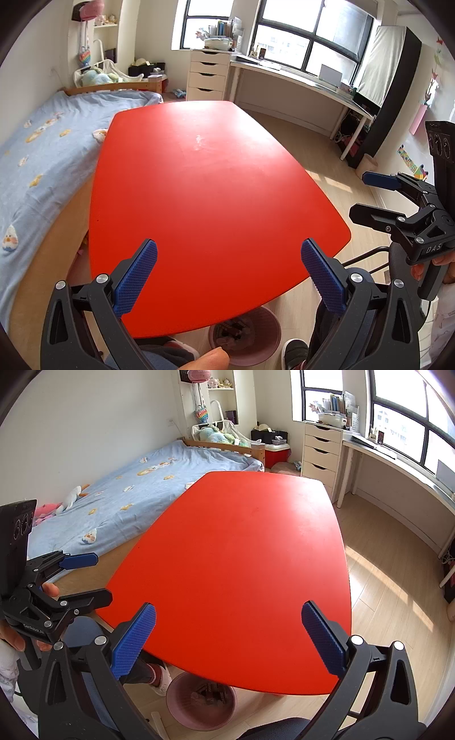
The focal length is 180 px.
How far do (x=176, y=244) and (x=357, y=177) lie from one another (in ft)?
5.992

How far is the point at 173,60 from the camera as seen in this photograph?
156.2cm

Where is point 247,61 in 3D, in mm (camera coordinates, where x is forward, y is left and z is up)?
(1258, -159, 1183)

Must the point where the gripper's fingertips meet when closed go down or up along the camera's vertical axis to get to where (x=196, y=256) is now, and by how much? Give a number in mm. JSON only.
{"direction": "down", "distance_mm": 63}

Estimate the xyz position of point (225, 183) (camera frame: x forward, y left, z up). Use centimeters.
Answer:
(36.8, 0.8, 1.9)

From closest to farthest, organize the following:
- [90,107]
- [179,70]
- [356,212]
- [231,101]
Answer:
[356,212] → [90,107] → [231,101] → [179,70]

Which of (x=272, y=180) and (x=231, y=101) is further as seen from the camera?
(x=231, y=101)

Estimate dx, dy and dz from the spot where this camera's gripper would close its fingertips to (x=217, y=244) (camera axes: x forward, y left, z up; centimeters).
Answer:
(14.2, 1.9, -4.8)

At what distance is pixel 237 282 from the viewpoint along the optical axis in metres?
0.234

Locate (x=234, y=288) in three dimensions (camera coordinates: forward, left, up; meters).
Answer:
(0.228, -0.007, -0.138)

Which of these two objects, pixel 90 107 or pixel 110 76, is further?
pixel 110 76

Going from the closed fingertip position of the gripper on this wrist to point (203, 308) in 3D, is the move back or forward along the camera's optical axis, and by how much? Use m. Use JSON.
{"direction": "forward", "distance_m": 0.070}

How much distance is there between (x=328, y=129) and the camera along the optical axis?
1844mm

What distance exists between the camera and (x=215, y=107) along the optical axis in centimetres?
64.9

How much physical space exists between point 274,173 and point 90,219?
0.419m

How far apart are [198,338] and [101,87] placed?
1487 millimetres

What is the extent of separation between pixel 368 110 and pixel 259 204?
6.935 feet

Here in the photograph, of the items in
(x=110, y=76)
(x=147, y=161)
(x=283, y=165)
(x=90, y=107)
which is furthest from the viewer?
(x=110, y=76)

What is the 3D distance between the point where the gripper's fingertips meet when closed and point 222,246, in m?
0.150

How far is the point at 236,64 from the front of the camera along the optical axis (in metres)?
1.130

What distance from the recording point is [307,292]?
0.666 m

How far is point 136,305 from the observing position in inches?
7.11

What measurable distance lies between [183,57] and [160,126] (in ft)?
5.749

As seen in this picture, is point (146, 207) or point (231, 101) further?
point (231, 101)

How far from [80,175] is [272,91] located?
6.401 feet

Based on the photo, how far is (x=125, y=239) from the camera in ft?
0.804

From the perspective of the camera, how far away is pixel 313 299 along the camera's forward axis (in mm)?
640
